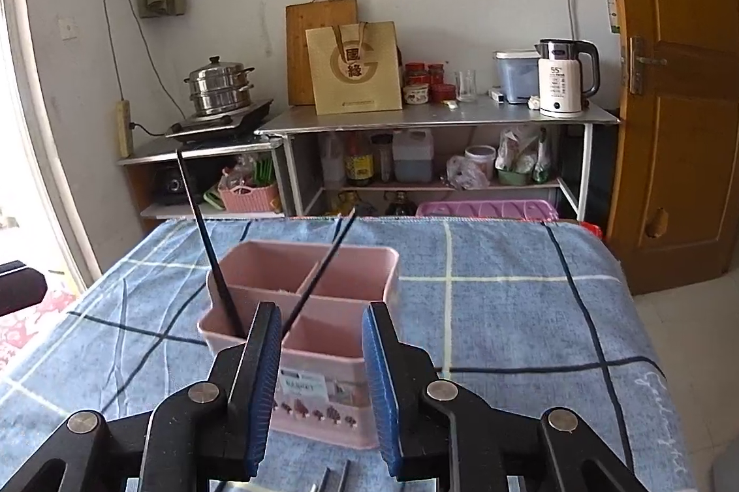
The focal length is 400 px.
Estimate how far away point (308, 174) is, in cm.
153.5
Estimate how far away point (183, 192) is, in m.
1.614
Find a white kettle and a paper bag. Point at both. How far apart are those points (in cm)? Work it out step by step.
White kettle: at (562, 93), depth ≈ 99.7 cm
Paper bag: at (355, 76), depth ≈ 133.9 cm
Gap across the image ≈ 60.8 cm
Depth gap = 133.9 − 99.7 = 34.2 cm
Total distance = √(gap across the image² + depth gap²) = √(60.8² + 34.2²) = 69.8 cm
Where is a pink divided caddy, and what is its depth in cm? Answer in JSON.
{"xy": [322, 399], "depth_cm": 28.1}
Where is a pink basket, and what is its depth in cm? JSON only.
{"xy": [525, 208], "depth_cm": 136.2}
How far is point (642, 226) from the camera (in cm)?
109.8
